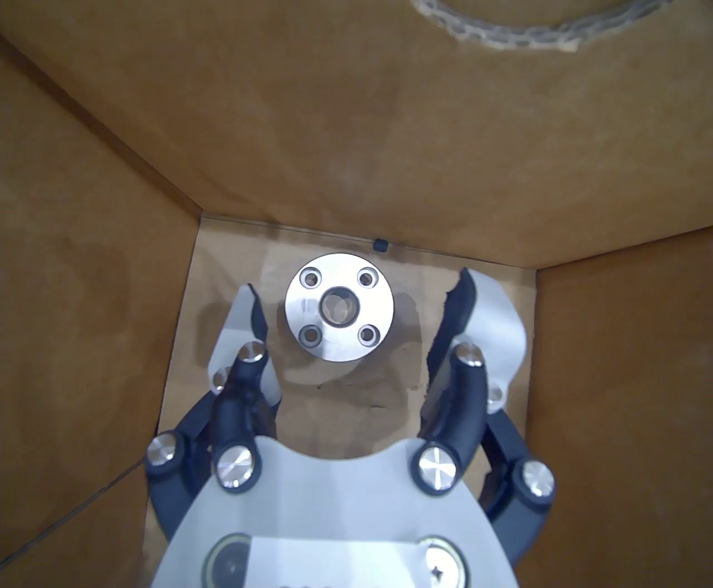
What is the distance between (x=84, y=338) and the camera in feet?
0.30

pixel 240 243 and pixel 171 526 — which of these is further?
pixel 240 243

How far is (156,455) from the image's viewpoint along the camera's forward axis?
7.4 centimetres

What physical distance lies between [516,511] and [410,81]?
4.07 inches

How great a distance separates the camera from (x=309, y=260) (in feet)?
0.54

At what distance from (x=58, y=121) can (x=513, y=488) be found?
159 mm

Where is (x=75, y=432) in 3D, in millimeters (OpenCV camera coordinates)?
(-98, 53, 93)

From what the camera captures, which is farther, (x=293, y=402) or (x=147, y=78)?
(x=293, y=402)

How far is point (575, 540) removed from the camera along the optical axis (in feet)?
0.40

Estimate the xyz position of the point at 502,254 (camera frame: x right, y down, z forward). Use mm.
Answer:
(94, -20, 152)

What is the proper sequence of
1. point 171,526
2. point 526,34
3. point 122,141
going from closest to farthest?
point 526,34 < point 171,526 < point 122,141

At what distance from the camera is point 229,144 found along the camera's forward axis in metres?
0.09

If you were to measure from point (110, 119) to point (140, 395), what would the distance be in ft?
0.39

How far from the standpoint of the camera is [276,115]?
0.07 metres

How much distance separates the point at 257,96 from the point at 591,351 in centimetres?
18.2

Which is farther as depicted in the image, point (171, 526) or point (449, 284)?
point (449, 284)

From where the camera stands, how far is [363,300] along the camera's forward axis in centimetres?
15.3

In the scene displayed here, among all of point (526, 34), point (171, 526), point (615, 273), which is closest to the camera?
point (526, 34)

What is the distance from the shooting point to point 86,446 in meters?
0.10

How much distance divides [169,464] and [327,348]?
0.297 feet

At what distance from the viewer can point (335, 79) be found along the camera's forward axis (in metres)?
0.06

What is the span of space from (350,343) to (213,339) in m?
0.08

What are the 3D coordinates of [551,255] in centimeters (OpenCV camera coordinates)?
(11.5, -1.8, 14.0)
